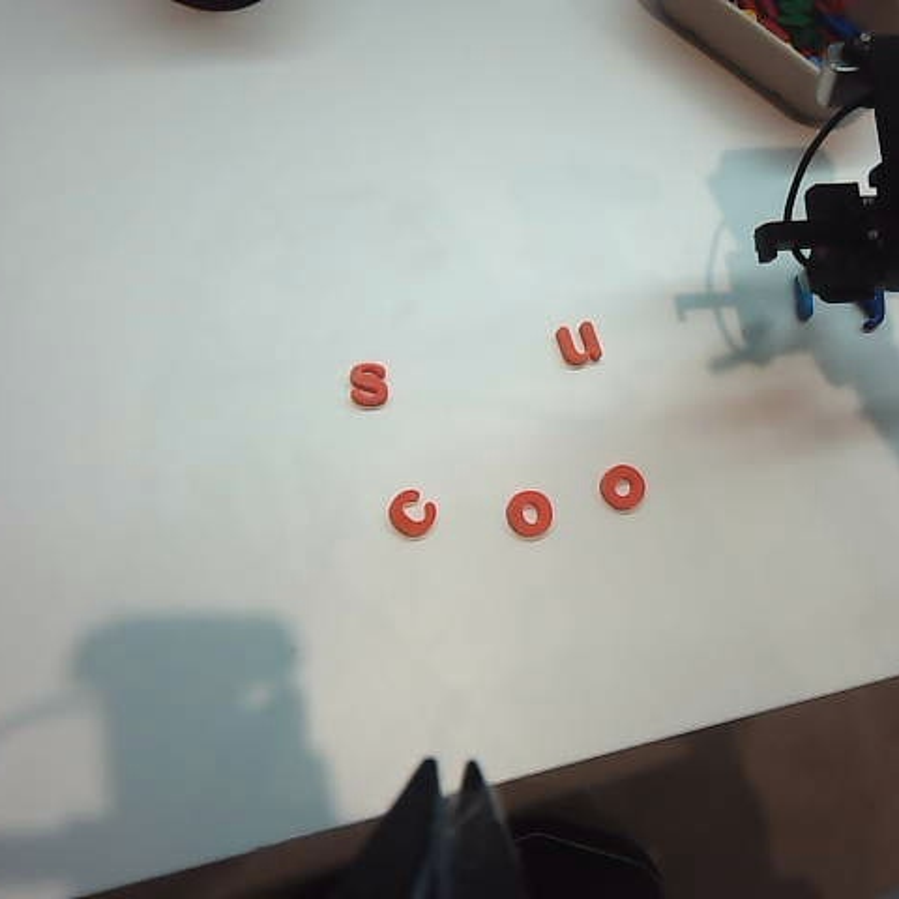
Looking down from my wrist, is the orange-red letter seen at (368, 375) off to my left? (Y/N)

Y

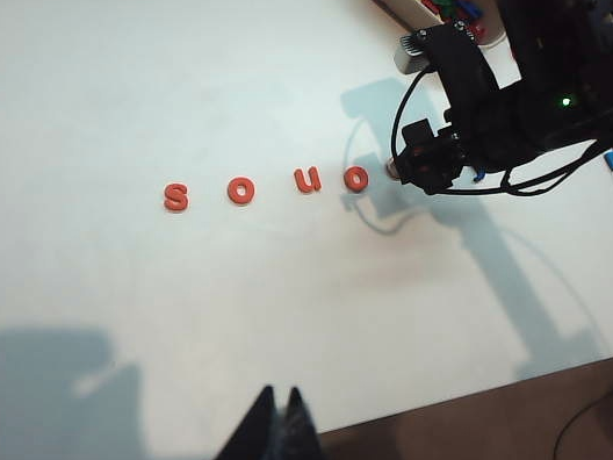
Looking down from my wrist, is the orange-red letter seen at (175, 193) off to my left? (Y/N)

Y

